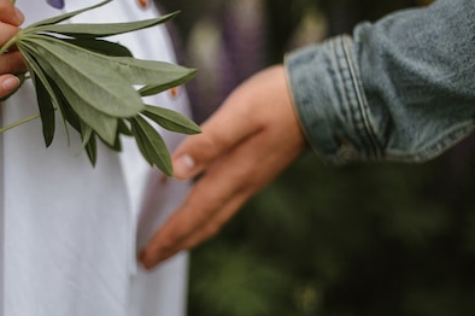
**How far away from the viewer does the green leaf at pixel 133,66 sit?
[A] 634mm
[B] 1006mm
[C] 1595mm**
A

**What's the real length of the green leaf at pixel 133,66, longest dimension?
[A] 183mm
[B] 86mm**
B

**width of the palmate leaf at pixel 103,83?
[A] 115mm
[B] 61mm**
A

